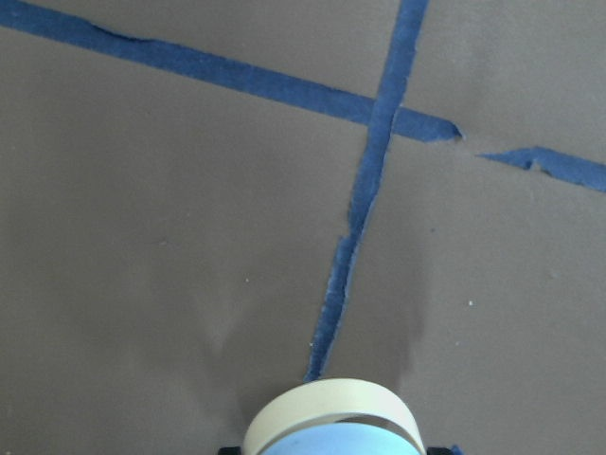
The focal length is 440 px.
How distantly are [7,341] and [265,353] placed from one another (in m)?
0.097

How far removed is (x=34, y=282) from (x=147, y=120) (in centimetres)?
7.3

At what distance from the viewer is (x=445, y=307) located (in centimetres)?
17.3

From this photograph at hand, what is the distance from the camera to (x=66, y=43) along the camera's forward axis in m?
0.154

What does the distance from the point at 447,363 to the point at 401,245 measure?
5.1 cm

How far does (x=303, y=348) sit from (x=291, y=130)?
0.273 ft

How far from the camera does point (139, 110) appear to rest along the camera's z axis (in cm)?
15.8

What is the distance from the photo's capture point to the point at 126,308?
0.544ft

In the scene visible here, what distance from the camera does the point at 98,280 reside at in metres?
0.164

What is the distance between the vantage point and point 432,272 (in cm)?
17.1

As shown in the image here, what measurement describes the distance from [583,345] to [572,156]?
3.00 inches

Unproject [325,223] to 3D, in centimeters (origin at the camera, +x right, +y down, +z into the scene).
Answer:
(0.8, -0.3, 16.6)

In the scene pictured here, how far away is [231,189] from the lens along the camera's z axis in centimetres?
16.3

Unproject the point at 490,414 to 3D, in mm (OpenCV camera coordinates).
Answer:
(76, 75, 179)

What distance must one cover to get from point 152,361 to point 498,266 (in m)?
0.139

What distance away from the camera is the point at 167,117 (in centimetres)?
15.9

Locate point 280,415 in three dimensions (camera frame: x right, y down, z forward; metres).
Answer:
(-0.007, 0.054, 0.128)

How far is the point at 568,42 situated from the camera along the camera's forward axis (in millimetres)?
164
